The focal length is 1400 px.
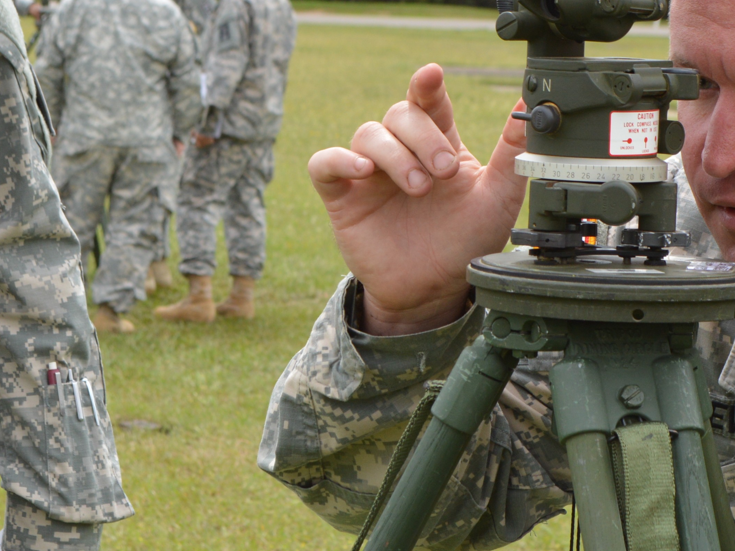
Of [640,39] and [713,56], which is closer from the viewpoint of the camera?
[713,56]

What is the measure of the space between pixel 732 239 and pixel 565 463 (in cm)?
56

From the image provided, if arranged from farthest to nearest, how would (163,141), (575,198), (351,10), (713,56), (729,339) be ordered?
(351,10) → (163,141) → (729,339) → (713,56) → (575,198)

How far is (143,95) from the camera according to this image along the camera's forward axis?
27.3 ft

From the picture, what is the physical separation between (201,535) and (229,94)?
3926 mm

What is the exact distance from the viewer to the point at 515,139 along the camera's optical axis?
6.60 ft

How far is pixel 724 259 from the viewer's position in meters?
2.03

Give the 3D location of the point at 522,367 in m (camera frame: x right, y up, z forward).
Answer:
(0.27, -0.16, 2.43)

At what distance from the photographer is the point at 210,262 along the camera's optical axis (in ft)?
29.1

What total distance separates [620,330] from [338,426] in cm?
73

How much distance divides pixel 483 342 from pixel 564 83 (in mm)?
344

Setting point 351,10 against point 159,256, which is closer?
point 159,256

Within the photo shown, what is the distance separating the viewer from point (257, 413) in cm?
712

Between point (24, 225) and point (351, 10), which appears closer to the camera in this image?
point (24, 225)

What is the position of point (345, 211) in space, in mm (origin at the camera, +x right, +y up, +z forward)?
(-31, 95, 2062)

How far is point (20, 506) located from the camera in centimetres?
267

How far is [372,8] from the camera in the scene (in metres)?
55.3

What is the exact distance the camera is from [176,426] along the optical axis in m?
6.94

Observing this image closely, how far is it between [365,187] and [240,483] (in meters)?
4.30

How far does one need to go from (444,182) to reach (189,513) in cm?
405

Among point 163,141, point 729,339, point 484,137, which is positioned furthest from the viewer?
point 484,137

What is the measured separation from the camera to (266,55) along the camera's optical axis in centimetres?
899

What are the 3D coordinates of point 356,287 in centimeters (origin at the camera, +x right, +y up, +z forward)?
(-2, -2, 219)
